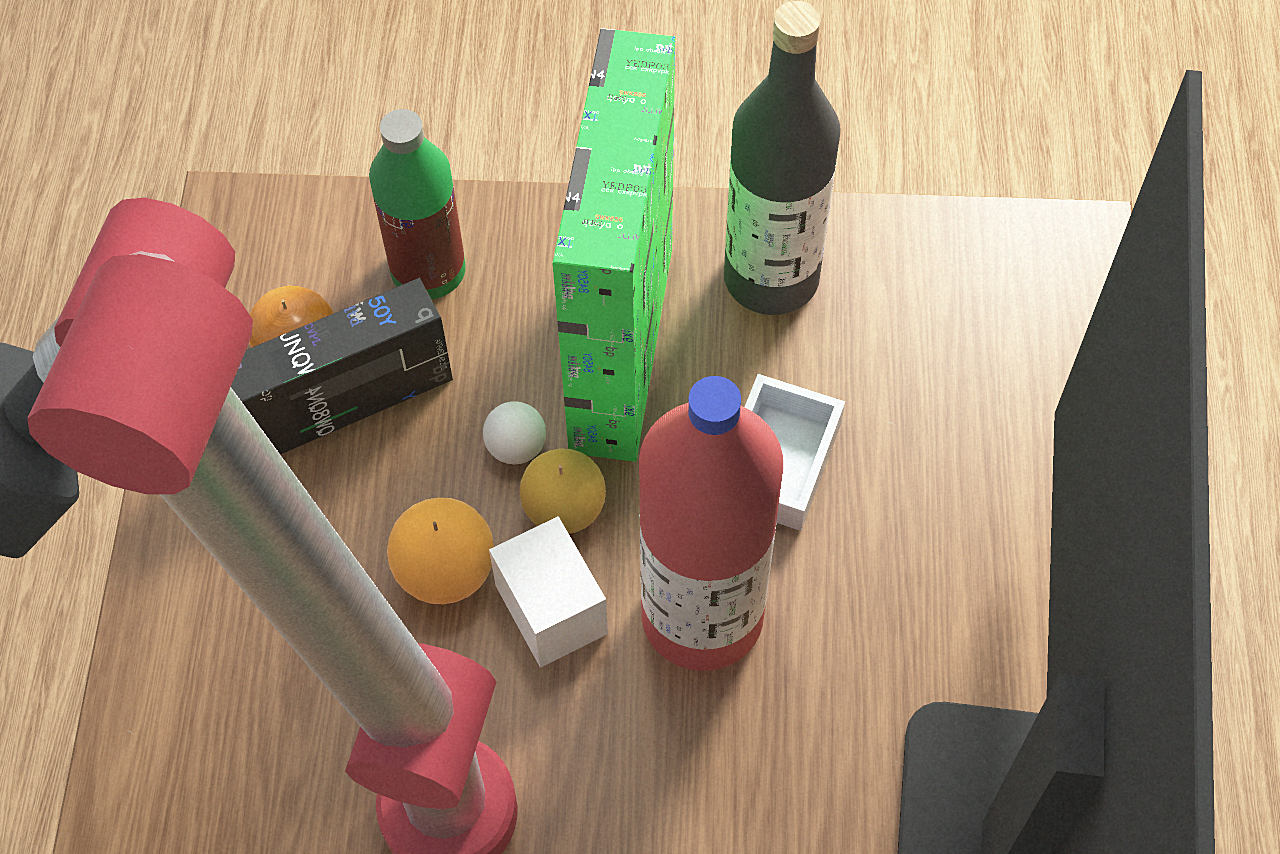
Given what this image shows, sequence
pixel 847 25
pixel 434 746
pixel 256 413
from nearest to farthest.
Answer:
pixel 434 746 → pixel 256 413 → pixel 847 25

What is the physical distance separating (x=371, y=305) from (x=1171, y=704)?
70.0cm

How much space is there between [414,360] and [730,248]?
254 mm

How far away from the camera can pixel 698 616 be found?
1239mm

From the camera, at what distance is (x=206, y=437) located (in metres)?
0.790

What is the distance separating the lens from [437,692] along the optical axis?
1.068 m

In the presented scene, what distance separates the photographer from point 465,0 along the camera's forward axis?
2529mm

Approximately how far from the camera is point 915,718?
1.295m

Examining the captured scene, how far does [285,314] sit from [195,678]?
0.275 meters

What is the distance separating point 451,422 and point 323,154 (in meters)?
1.077

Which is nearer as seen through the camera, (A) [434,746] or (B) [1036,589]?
(A) [434,746]

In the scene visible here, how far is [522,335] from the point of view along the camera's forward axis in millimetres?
1457

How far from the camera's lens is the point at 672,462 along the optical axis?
1108 millimetres

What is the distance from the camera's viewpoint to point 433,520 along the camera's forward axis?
130.4 centimetres

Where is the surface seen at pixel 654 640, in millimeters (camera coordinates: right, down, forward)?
(10, 150, 1318)

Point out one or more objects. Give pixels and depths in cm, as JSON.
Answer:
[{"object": "block", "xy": [549, 591], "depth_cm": 128.5}, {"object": "box", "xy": [344, 366], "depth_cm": 135.1}]

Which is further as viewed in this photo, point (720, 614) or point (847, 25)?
point (847, 25)

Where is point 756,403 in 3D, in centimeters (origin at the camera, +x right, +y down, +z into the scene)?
(8.7, -1.8, 139.7)
